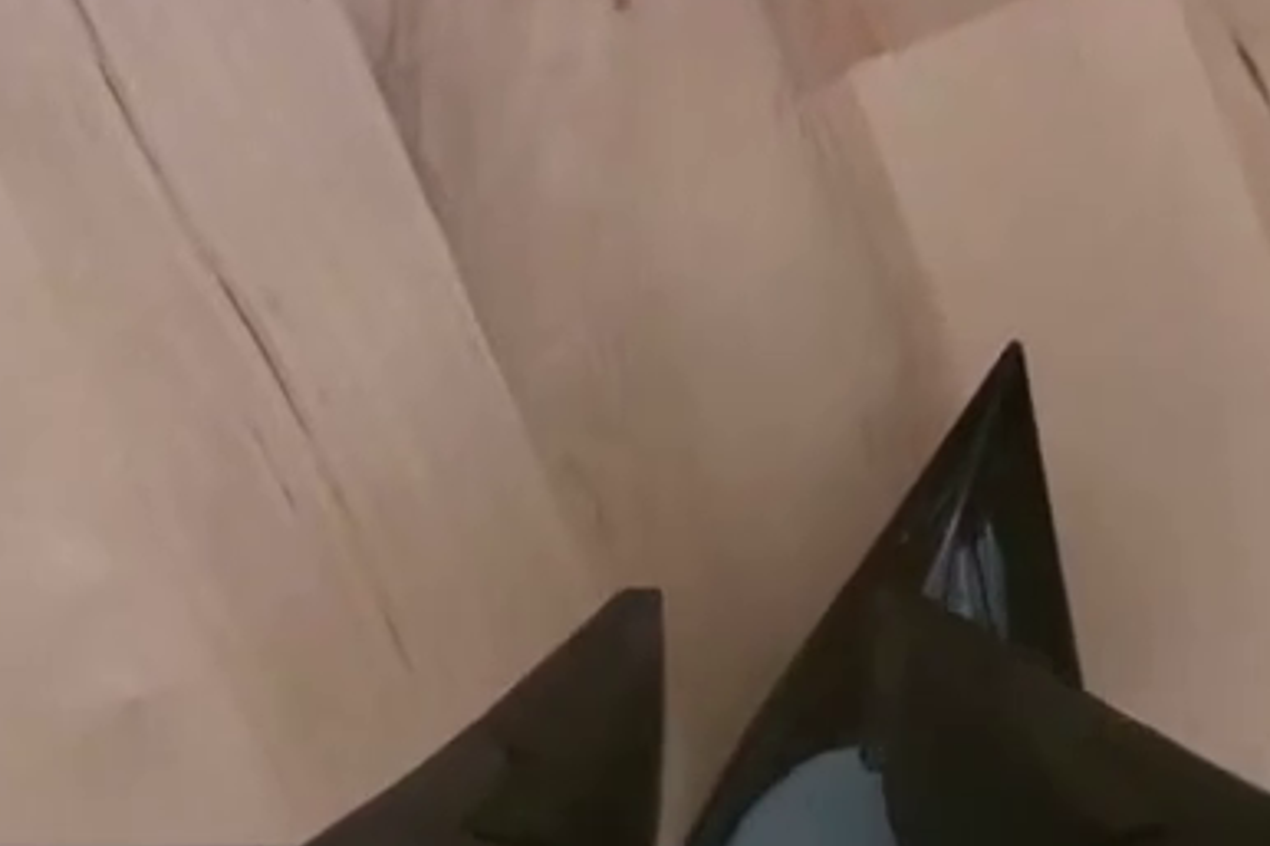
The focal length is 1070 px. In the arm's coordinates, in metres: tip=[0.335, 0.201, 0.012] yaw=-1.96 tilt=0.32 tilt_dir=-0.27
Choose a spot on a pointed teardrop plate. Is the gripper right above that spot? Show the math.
Pointed teardrop plate: at (903, 600)
Spot straight below the gripper: (766, 592)
Gap right in the image ≈ 0.011 m
Gap up in the image ≈ 0.005 m
Image right, in the arm's axes = (cos(yaw), sin(yaw)) = (cos(-1.96), sin(-1.96)) = (-0.379, -0.925)
Image up, in the arm's axes = (-sin(yaw), cos(yaw)) = (0.925, -0.379)
Move = gap right × image right + gap up × image up = 0.011 × (-0.379, -0.925) + 0.005 × (0.925, -0.379) = (0.000, -0.012) m
Goal = tip + move = (0.335, 0.201) + (0.000, -0.012) = (0.335, 0.189) m
Length of the move = √(0.000² + (-0.012)²) = 0.012 m
Lined up (within 0.02 m)? 0.012 < 0.02, so yes
